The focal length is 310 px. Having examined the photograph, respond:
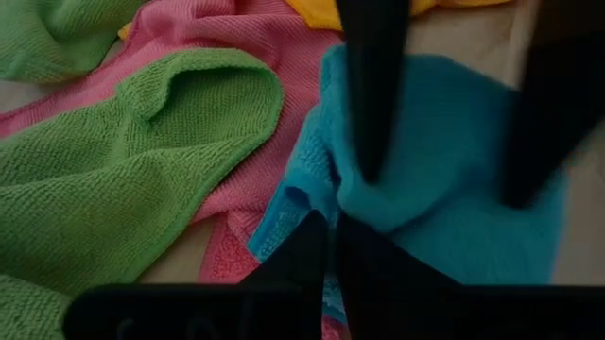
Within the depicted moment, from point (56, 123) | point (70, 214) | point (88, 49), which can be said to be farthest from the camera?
point (88, 49)

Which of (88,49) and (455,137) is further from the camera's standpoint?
(88,49)

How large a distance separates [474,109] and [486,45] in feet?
0.345

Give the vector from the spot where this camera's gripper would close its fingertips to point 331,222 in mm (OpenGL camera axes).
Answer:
(-1, 3, 10)

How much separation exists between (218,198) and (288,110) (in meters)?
0.057

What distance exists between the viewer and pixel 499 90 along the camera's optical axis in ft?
0.313

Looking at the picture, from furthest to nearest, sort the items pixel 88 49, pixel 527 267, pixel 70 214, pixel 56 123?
1. pixel 88 49
2. pixel 56 123
3. pixel 70 214
4. pixel 527 267

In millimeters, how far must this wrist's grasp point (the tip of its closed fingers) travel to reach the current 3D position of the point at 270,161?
52

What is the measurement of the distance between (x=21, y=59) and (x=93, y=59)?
0.122ft

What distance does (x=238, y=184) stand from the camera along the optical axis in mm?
142

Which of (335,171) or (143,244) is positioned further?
(143,244)

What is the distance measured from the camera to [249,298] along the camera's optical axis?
3.4 cm

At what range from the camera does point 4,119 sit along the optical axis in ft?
0.618

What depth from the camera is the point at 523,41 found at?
169 mm

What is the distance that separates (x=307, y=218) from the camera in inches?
3.73

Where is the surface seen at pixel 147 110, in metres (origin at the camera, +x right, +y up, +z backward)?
(-0.076, 0.030, -0.148)

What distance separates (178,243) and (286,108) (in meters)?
0.086

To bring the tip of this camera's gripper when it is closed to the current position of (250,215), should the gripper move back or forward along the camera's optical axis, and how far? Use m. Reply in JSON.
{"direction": "forward", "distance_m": 0.030}

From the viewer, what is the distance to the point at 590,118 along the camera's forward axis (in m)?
0.077

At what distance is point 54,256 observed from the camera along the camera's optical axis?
0.418 ft

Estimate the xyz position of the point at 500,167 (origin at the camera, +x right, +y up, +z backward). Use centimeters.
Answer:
(5.9, 0.1, -9.1)

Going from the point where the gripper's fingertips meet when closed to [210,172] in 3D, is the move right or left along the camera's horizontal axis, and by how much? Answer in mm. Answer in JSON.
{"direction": "left", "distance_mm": 54}

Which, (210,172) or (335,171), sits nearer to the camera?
(335,171)

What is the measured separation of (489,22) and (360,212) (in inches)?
6.34

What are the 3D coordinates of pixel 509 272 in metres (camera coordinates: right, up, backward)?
(0.059, -0.029, -0.087)

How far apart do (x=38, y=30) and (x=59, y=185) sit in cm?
12.2

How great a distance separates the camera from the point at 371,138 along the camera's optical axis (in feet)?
0.263
